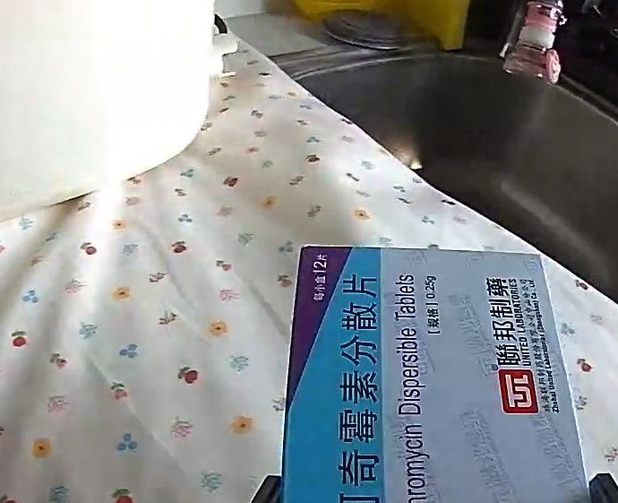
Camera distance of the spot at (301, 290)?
Close to 13.1 centimetres.
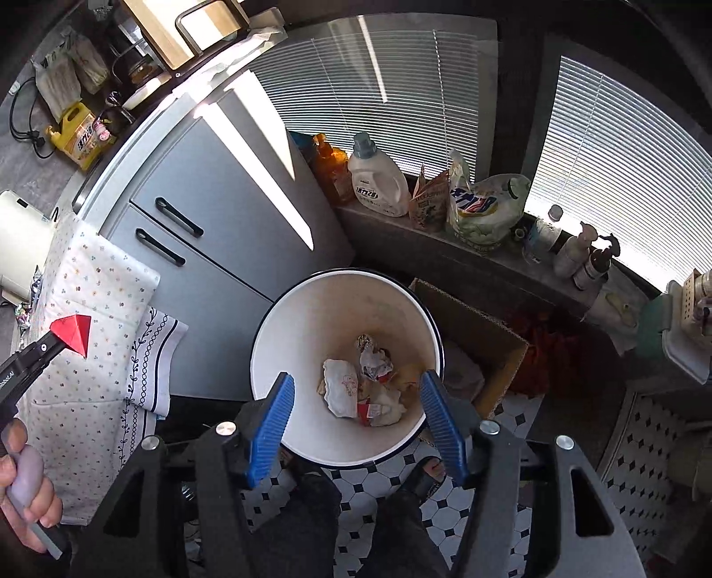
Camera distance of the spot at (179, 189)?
Close to 37.3 centimetres.
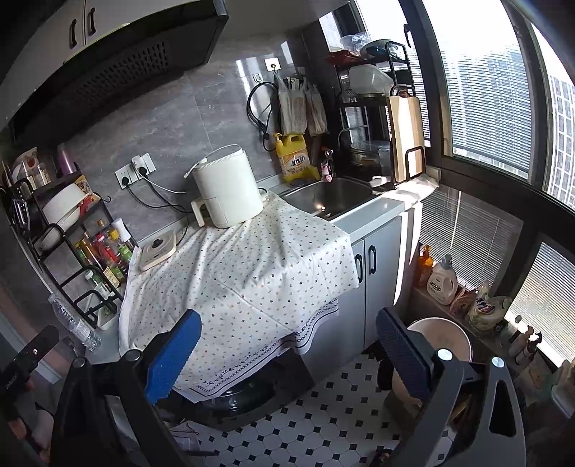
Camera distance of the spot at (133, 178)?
Close to 74.4 centimetres.
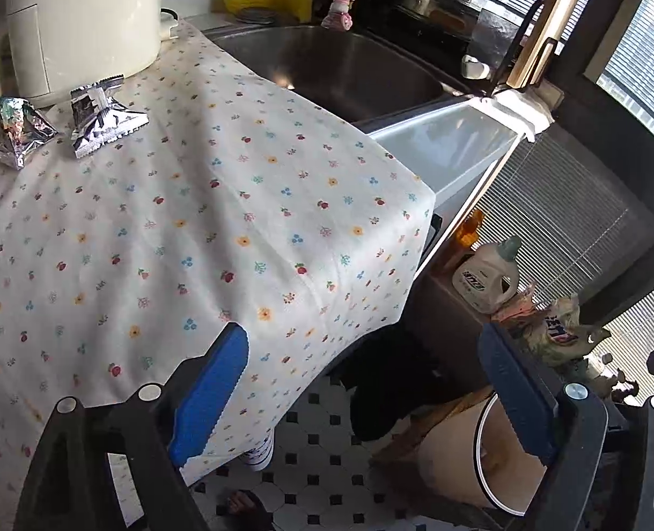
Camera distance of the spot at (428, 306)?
Close to 99.4 centimetres.
